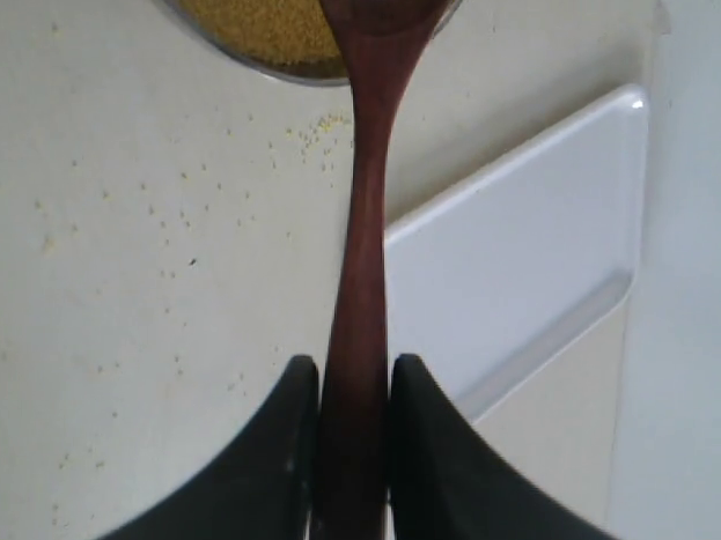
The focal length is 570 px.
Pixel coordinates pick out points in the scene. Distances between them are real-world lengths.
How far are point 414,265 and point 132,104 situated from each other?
0.182 m

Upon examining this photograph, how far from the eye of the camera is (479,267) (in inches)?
14.86

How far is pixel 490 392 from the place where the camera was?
436 millimetres

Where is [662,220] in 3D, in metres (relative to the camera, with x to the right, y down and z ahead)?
(0.242, -0.040, 0.462)

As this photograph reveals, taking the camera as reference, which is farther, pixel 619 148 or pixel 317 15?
pixel 619 148

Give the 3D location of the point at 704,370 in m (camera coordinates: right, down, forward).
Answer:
(0.291, 0.085, 0.493)

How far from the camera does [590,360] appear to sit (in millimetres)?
527

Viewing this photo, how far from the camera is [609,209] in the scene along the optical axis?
0.441m

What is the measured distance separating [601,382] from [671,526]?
196 mm

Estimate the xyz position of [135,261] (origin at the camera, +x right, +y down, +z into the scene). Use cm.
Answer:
(-9.5, -0.4, 24.2)

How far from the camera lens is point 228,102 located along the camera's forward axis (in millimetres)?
239

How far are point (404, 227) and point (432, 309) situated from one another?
2.93 inches

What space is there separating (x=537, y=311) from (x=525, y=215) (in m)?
0.090

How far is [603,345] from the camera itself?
20.91 inches

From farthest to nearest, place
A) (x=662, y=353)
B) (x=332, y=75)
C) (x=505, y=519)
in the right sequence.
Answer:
(x=662, y=353) → (x=332, y=75) → (x=505, y=519)

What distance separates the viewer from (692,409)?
1.717 ft

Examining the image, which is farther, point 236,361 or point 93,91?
point 236,361

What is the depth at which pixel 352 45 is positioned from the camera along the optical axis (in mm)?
117

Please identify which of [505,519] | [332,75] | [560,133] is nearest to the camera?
[505,519]

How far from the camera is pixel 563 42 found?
343 mm

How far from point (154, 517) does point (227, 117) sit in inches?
7.93

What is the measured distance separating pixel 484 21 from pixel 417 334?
0.188m
